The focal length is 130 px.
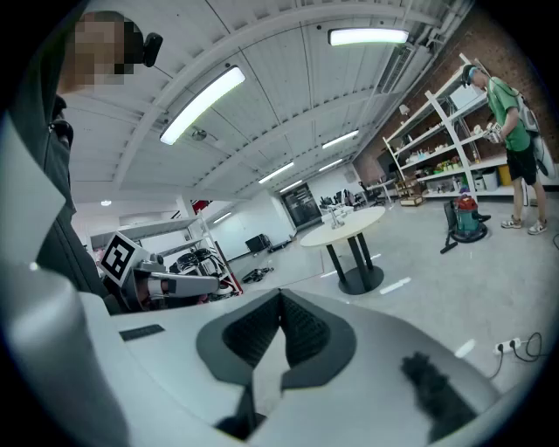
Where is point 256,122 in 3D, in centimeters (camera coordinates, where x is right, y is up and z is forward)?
(-49.2, 197.3, 211.3)

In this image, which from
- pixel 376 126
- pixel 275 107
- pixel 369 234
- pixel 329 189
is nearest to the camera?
pixel 275 107

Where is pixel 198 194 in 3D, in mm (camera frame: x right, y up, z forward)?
(-2360, 892, 3308)

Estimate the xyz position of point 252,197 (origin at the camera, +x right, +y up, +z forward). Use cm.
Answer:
(-130.5, 125.0, 572.0)

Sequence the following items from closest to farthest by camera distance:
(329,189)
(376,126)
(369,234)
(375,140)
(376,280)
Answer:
(376,280) < (369,234) < (376,126) < (375,140) < (329,189)

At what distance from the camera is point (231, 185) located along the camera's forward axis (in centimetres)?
432.3

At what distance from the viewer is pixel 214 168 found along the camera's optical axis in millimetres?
2891

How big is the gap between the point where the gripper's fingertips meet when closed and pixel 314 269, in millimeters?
2552

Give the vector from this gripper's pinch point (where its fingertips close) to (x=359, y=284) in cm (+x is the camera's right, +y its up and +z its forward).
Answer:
(94.2, -65.6, 127.5)

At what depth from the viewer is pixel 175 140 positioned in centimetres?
122.5

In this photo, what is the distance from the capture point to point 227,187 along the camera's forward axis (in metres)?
4.310

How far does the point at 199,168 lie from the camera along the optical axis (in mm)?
2608

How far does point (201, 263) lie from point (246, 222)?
12.646ft

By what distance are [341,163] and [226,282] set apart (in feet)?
21.572

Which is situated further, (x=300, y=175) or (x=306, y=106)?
(x=300, y=175)

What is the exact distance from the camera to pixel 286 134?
2.922 metres

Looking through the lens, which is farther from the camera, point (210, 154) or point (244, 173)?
point (244, 173)

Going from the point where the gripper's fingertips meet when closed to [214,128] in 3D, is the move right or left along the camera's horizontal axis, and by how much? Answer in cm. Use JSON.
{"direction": "left", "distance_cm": 114.1}

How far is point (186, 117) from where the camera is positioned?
103.4 cm

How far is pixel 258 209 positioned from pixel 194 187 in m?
2.938

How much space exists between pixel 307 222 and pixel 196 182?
4.758 m

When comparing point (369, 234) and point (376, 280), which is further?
point (369, 234)

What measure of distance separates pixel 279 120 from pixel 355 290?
10.592 ft

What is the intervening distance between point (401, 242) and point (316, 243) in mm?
1659

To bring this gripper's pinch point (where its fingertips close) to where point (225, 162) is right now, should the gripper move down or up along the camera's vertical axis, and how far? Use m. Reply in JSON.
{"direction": "up", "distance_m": 1.563}

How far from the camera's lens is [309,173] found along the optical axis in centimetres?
583.9

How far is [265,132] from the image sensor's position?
2.513 m
